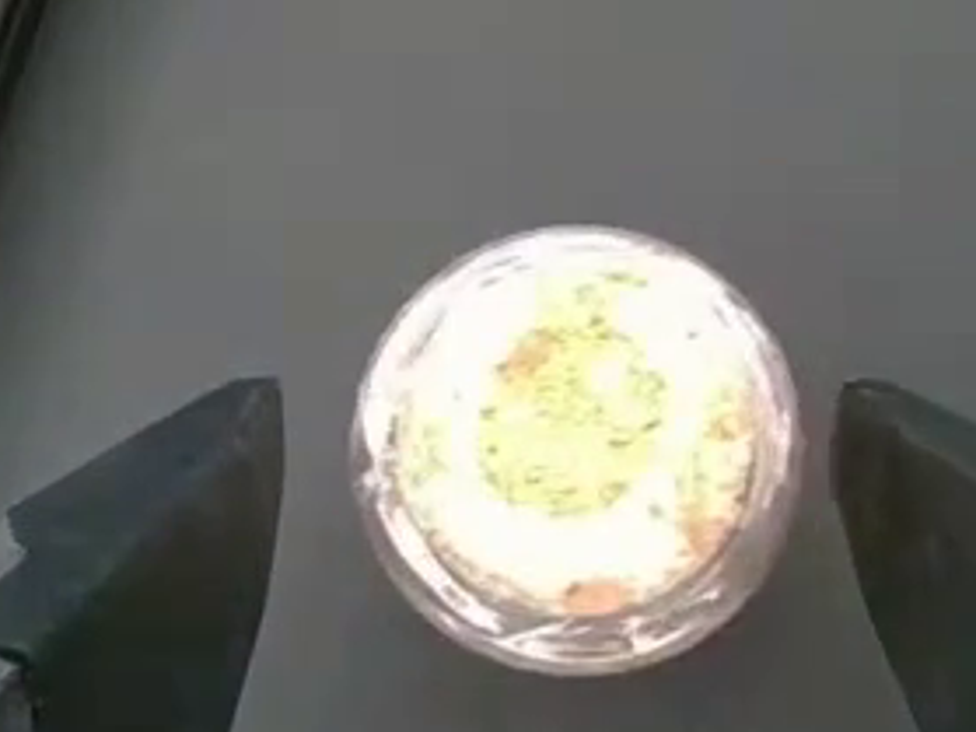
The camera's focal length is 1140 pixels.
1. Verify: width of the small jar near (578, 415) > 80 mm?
No
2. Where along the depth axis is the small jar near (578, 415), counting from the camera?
96 mm
